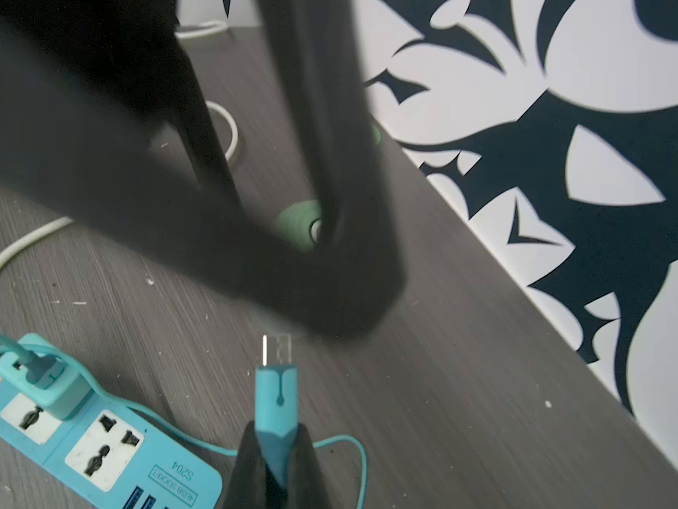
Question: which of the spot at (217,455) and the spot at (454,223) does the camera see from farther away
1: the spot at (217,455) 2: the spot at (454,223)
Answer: 2

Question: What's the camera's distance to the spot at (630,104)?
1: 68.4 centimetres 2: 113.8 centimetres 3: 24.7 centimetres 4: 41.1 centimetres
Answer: 4

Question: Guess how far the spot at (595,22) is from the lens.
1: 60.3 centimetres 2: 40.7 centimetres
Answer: 2

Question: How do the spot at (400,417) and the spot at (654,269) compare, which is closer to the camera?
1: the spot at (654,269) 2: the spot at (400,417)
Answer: 2

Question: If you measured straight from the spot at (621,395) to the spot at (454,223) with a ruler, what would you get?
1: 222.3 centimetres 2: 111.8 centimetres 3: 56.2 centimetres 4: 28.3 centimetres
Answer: 4

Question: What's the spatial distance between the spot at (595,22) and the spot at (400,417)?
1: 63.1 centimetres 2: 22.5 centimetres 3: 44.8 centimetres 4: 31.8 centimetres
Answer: 3

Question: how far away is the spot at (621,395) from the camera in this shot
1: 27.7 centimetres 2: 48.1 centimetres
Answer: 2

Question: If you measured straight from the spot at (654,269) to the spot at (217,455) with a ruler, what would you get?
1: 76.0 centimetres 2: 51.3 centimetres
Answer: 2

